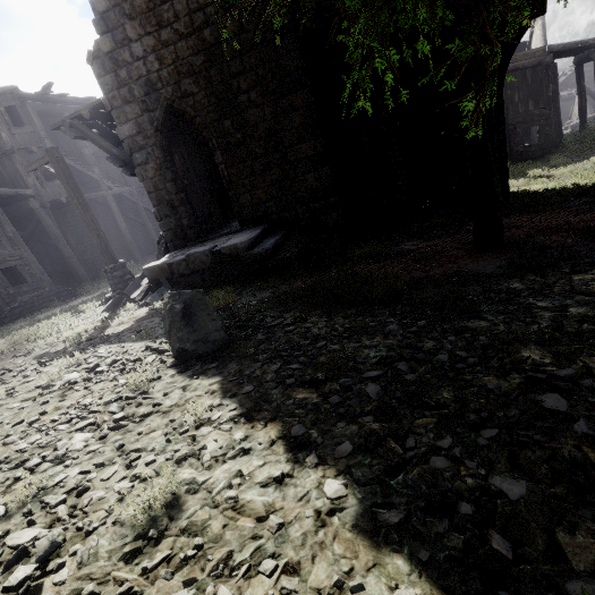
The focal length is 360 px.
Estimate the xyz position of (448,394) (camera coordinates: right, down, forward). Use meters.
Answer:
(1.26, 0.83, 2.96)

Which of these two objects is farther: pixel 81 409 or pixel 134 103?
pixel 134 103

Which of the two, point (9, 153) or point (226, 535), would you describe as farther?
point (9, 153)

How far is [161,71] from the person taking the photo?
10769 millimetres

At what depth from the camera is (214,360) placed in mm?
4819

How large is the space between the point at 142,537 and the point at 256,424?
1192 millimetres

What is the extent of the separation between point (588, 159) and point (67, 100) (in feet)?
92.3

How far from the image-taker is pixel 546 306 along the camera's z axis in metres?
4.06

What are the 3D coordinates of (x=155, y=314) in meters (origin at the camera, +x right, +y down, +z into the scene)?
(-3.33, 0.44, 8.61)

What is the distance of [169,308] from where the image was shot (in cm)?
511

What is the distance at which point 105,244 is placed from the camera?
38.8 feet

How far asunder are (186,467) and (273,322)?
10.3ft

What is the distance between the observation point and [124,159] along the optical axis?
12445 mm

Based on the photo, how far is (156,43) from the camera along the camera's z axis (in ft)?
34.5

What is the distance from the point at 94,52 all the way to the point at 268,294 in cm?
916

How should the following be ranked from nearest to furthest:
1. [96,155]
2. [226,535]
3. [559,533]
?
[559,533], [226,535], [96,155]

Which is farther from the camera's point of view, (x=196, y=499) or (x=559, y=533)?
(x=196, y=499)

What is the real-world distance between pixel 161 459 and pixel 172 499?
0.55 meters

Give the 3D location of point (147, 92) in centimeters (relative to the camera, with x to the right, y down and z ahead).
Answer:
(-433, -589, 1106)

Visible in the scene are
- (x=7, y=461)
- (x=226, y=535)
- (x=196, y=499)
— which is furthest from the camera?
(x=7, y=461)

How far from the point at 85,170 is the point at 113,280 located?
15114 mm

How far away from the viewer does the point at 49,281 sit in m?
19.2

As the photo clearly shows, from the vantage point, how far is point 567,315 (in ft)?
12.3
